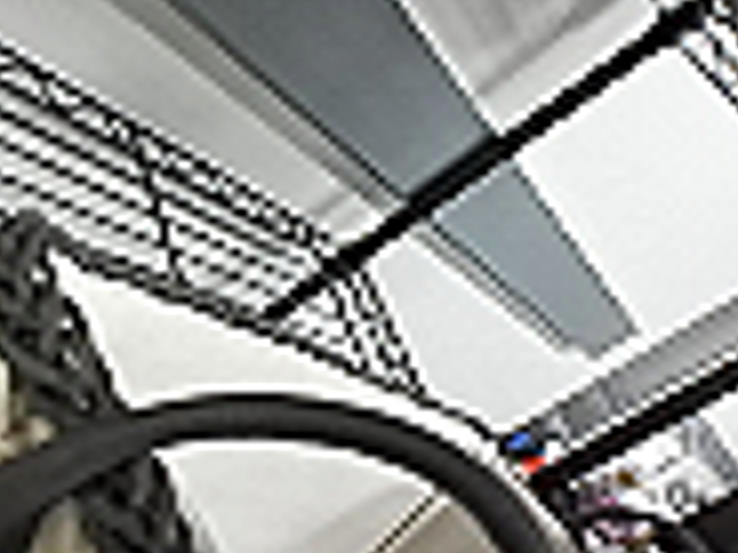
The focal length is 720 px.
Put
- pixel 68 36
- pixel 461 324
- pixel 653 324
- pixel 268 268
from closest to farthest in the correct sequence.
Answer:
pixel 68 36, pixel 268 268, pixel 461 324, pixel 653 324

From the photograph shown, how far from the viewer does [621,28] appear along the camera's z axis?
779 mm

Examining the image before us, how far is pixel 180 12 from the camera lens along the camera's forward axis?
0.56 metres

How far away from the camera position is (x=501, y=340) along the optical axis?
4.483 feet

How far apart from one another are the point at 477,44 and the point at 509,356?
0.86m

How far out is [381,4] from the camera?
580 mm

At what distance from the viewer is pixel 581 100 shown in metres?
0.74

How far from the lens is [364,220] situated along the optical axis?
2.859 feet

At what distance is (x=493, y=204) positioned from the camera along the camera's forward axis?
0.88m

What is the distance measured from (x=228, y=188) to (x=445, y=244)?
0.37m

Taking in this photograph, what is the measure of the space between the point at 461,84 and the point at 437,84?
0.08 m

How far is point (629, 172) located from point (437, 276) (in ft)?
1.02

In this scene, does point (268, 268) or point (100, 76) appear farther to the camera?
point (268, 268)

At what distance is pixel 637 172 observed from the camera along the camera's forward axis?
1012 mm

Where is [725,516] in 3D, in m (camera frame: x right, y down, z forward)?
(0.984, 0.664, 1.931)

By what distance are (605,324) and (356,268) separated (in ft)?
2.41

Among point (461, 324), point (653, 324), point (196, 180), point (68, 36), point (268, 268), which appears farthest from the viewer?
point (653, 324)

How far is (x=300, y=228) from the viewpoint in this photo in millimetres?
774

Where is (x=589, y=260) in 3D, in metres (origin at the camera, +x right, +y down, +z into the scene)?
(0.357, -0.026, 1.154)

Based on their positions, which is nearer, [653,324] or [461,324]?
[461,324]

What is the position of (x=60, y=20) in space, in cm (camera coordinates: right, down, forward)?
(-22.7, -18.9, 54.0)

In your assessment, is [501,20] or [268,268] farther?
[268,268]

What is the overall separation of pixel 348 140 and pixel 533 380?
109.4 cm
